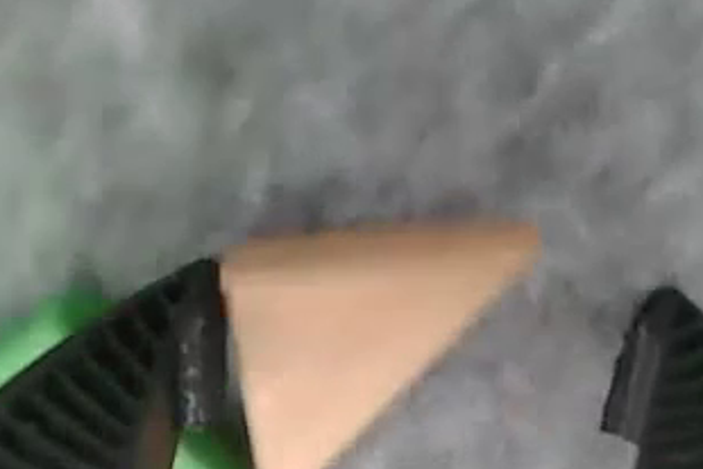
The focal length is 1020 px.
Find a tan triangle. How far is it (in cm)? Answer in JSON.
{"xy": [341, 316], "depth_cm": 11.6}
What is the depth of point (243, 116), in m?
0.11
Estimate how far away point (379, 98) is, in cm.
11.2
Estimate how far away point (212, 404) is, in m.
0.12
